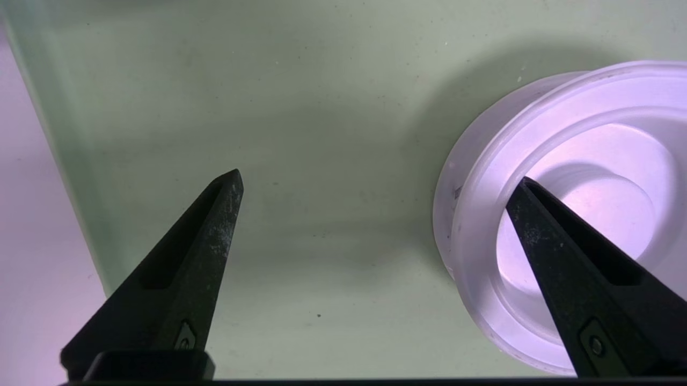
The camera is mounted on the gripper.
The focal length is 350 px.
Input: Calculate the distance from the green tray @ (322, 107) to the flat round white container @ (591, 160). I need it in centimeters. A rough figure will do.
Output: 10cm
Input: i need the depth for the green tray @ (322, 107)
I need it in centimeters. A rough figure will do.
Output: 13cm
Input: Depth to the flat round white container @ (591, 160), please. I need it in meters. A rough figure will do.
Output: 0.11m
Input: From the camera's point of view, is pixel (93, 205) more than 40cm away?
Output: Nope
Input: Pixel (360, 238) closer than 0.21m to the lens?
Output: Yep
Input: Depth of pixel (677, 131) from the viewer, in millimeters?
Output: 101mm
